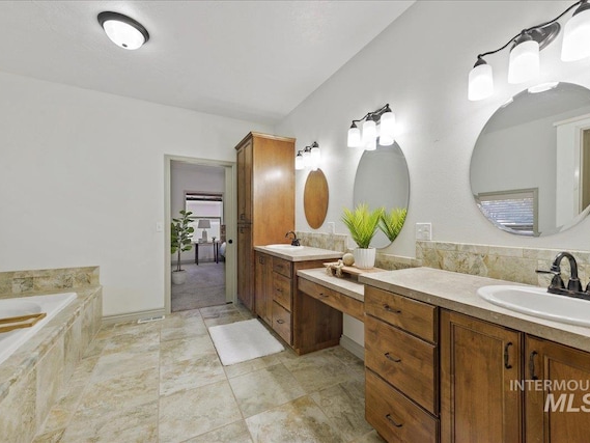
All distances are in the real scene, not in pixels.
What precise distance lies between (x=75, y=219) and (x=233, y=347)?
7.66ft

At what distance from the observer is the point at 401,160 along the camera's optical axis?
1.89 m

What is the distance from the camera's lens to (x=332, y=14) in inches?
72.3

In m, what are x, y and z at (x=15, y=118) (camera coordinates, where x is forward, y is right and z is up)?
(2.74, -2.90, 1.07)

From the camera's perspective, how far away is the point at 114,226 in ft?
10.3

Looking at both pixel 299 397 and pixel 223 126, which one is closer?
pixel 299 397

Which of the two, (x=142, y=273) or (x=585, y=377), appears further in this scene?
(x=142, y=273)

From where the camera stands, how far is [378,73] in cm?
208

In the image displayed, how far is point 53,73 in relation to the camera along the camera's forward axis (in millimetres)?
2709

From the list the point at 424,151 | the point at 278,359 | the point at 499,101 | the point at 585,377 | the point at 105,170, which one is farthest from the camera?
the point at 105,170

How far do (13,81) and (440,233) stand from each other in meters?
4.30

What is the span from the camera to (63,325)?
1921 mm

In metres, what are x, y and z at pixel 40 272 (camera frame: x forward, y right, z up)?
(2.82, -2.72, -0.55)

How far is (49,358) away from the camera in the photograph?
168cm

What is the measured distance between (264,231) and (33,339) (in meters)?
2.10

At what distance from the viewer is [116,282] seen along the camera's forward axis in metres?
3.13

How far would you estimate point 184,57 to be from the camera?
240 centimetres

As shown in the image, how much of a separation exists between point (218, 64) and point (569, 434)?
3202 mm

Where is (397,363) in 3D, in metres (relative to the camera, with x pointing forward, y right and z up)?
(1.22, 0.51, -0.70)

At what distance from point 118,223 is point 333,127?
280cm

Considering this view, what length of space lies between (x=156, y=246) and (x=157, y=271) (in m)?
0.32

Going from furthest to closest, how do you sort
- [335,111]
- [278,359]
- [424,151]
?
1. [335,111]
2. [278,359]
3. [424,151]

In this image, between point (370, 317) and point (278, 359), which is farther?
point (278, 359)
